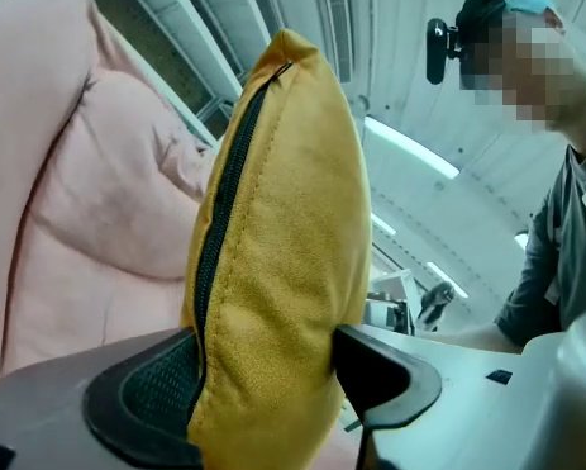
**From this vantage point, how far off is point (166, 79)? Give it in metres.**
About 1.155 metres.

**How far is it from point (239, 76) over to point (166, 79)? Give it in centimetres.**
About 78.1 centimetres.

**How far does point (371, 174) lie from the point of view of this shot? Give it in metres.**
About 3.633 metres.

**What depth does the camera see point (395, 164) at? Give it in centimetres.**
About 288.9 centimetres.

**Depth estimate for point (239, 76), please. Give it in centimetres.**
About 163.1 centimetres.

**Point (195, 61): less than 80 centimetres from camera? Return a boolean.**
False

